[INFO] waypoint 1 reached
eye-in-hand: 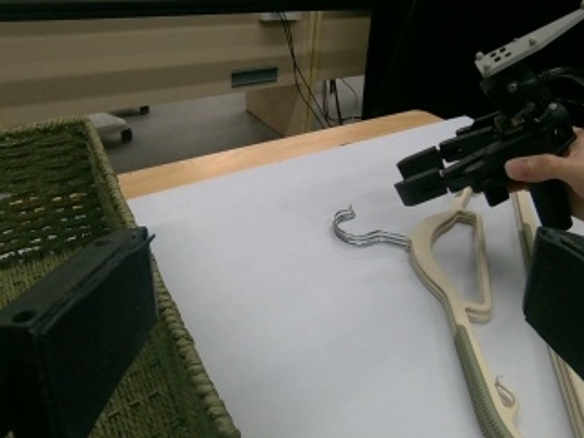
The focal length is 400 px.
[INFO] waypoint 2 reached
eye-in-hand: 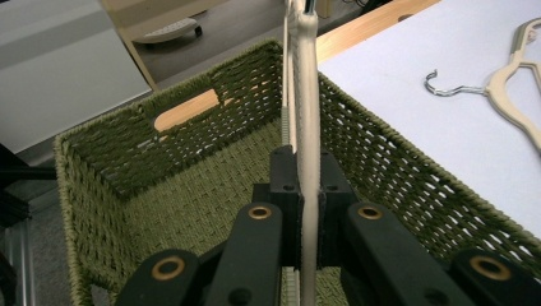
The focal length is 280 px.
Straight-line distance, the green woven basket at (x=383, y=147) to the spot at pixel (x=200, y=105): 0.336 metres.
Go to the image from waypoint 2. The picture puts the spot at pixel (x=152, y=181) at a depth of 0.365 metres.
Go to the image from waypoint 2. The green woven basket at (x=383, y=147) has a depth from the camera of 0.240 metres.
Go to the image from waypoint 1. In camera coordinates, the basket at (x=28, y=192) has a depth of 0.325 metres.
